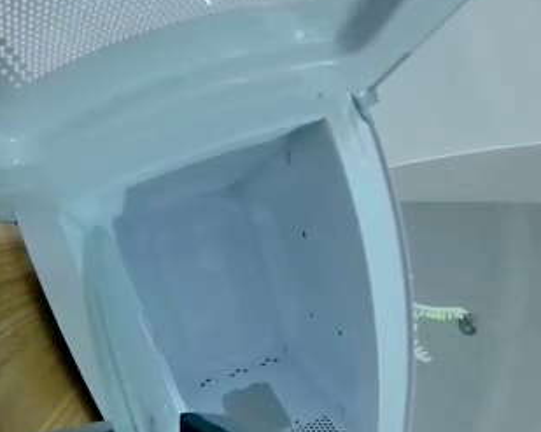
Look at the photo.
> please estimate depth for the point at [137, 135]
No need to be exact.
12 centimetres
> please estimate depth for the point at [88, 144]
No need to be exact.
10 centimetres
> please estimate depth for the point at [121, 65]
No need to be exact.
8 centimetres
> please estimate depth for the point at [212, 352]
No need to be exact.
38 centimetres
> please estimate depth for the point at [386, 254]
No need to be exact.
19 centimetres
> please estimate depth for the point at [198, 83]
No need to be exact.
11 centimetres
